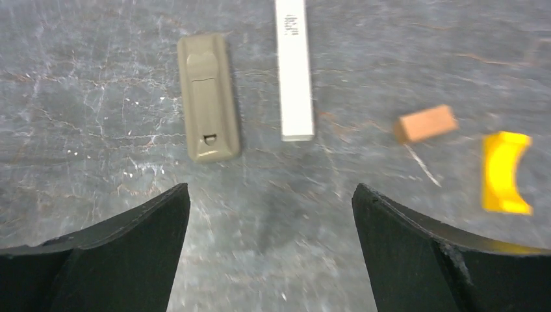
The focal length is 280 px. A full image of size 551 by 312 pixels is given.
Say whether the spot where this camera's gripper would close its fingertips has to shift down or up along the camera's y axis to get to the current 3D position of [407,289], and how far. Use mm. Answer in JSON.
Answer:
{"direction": "down", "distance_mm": 25}

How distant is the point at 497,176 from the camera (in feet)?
0.897

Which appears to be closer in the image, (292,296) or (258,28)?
(292,296)

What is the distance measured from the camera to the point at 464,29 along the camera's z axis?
31.5cm

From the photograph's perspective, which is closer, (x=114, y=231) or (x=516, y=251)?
(x=516, y=251)

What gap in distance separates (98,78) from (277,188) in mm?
220

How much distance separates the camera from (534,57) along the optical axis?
31.0cm

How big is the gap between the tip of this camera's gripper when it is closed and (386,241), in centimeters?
6.4

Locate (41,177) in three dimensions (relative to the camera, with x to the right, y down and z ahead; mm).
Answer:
(-228, 20, 273)

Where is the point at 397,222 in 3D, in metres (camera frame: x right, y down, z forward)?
(0.042, 0.022, 0.095)

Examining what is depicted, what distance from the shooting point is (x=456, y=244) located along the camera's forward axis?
0.069 m

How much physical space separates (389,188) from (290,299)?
0.143 meters

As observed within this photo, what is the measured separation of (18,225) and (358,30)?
1.304ft

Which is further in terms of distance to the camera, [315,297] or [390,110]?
[390,110]

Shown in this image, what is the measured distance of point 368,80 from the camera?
0.984 feet

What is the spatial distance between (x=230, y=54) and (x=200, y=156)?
119 mm

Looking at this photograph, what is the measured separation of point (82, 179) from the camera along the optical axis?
27.4 cm

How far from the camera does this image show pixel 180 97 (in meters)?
0.291

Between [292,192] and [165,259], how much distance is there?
0.569ft

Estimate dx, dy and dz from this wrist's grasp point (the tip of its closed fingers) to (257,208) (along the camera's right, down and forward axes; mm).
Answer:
(-14, 34, 123)

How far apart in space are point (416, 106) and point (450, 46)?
0.277ft

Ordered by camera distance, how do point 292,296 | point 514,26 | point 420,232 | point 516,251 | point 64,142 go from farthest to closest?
point 514,26 → point 64,142 → point 292,296 → point 420,232 → point 516,251

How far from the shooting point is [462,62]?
30.7 centimetres

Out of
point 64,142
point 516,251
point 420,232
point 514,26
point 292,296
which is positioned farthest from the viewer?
point 514,26

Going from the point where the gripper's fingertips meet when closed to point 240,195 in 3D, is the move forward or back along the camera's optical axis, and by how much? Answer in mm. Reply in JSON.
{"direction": "forward", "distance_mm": 125}

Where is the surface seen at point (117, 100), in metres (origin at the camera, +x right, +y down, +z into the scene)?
(-0.163, -0.059, 0.289)

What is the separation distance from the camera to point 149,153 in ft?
0.918
